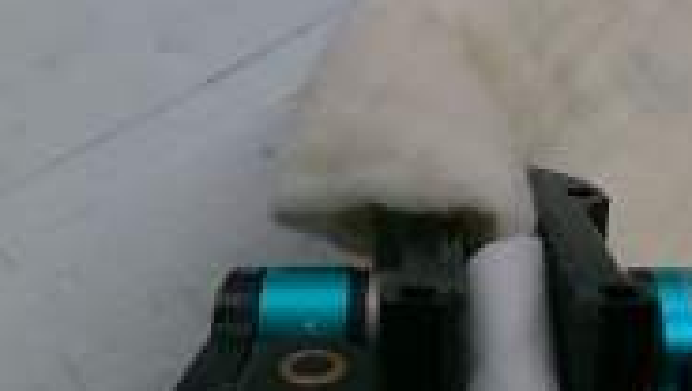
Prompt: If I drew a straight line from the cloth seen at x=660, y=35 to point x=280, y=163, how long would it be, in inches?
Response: 3.4

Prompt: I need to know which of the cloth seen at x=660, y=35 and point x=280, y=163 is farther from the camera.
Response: cloth seen at x=660, y=35

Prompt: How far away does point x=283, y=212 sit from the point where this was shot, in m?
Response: 0.114

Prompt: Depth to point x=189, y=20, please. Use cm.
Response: 15.6

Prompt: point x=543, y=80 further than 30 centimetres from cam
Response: Nope.

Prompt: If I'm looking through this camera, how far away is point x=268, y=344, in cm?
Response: 7.5

